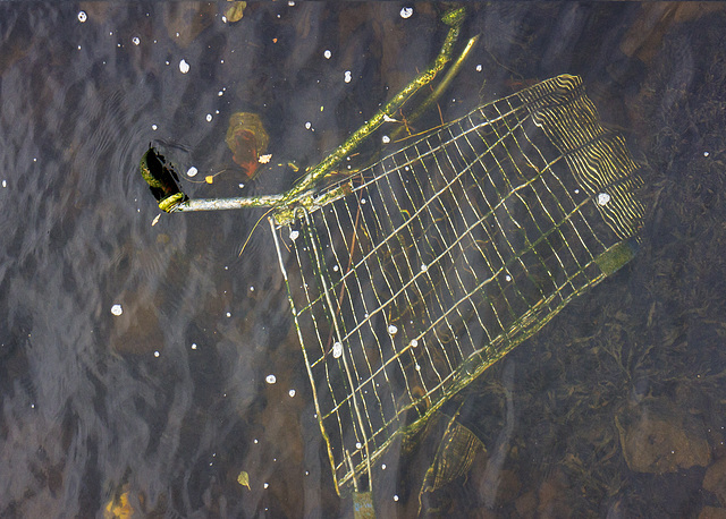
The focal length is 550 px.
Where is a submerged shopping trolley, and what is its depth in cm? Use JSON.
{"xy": [445, 258], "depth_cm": 121.6}
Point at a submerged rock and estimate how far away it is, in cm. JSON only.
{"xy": [661, 439], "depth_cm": 118.4}
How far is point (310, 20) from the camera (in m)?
1.250
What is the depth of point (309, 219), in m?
1.246
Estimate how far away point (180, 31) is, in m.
1.261
